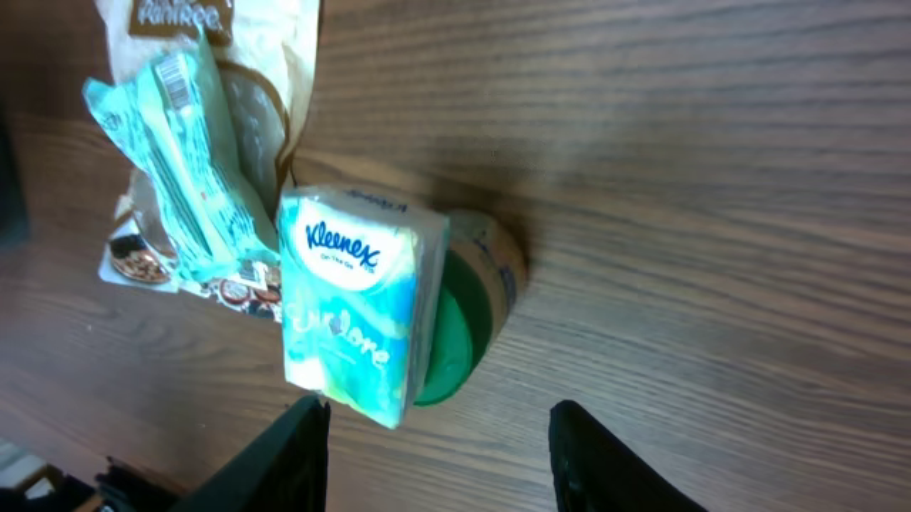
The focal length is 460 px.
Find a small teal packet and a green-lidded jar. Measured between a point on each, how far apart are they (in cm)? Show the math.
Small teal packet: at (362, 241), depth ≈ 14.0 cm
Green-lidded jar: at (486, 275), depth ≈ 19.0 cm
Difference across the image ≈ 4.3 cm
Depth difference = 19.0 − 14.0 = 5.0 cm
Straight-line distance = √(difference across the image² + depth difference²) = √(4.3² + 5.0²) = 6.6 cm
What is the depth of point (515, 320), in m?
0.253
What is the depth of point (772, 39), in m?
0.174
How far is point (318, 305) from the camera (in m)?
0.155
